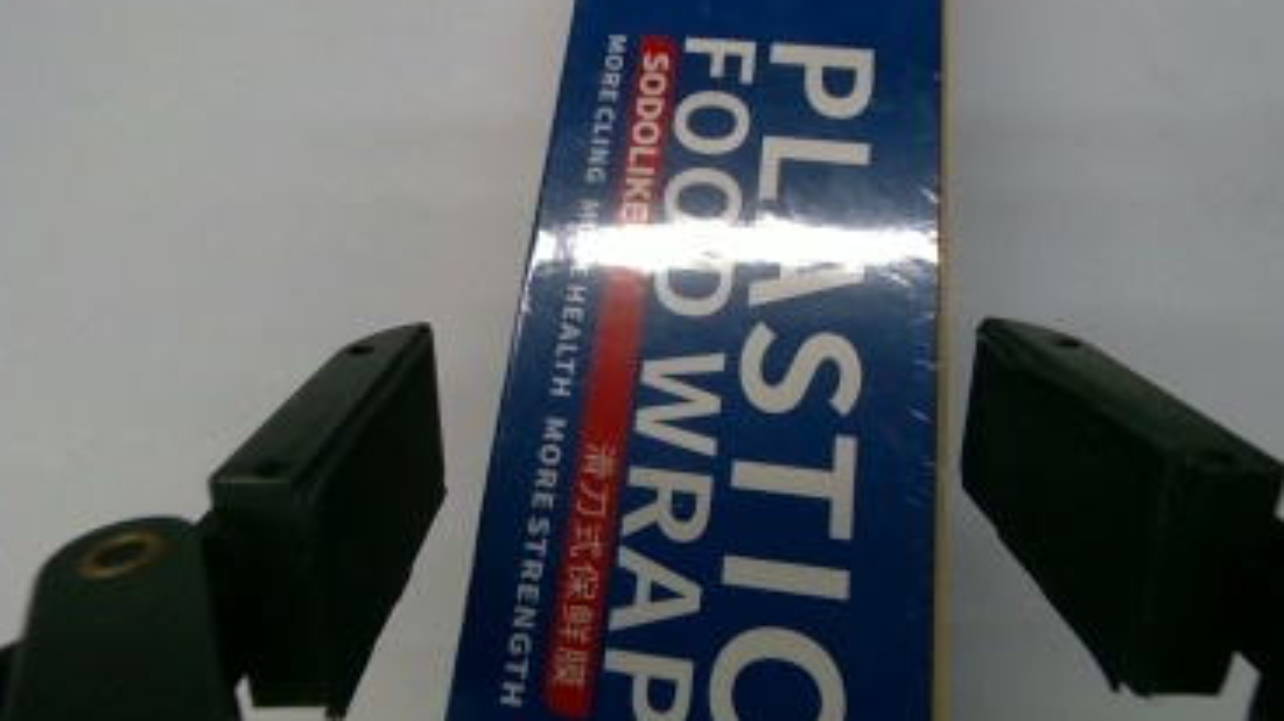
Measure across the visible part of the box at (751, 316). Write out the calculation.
Actual span ≈ 5.1 cm
Edges: (519, 310), (938, 321)
Span in the image = sqrt((938 - 519)^2 + (321 - 310)^2) = 419 px
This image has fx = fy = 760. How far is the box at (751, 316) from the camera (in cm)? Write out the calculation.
Depth = focal length * actual span / span in the image = 760 * 5.1 / 419 = 9.3 cm
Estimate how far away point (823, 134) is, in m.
0.099
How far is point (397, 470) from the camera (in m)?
0.081
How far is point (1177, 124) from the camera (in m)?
0.160
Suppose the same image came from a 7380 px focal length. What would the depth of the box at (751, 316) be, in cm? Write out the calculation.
Depth = focal length * actual span / span in the image = 7380 * 5.1 / 419 = 89.8 cm
